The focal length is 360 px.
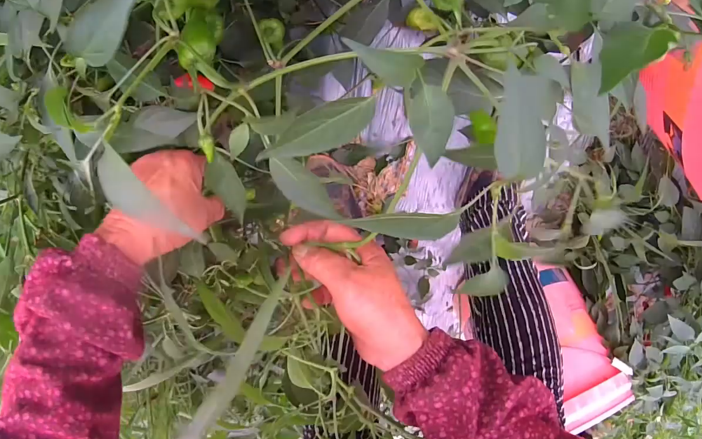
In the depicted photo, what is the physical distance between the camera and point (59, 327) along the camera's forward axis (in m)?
0.164

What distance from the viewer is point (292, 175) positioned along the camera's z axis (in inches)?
7.67

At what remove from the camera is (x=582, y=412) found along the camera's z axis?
0.421m

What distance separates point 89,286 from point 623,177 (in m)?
0.815

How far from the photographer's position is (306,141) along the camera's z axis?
0.480 ft

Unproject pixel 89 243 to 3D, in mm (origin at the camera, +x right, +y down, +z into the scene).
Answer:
(-173, 10, 196)

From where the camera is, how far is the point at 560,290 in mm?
587

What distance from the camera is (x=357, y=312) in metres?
0.239

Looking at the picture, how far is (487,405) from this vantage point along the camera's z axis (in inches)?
8.43

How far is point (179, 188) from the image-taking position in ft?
0.803

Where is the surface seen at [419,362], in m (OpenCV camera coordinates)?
(0.048, 0.096, 0.232)

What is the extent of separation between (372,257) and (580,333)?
0.484 meters

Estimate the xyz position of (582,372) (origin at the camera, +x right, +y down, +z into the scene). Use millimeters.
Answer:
(405, 239, 485)

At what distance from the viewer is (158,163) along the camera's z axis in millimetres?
247
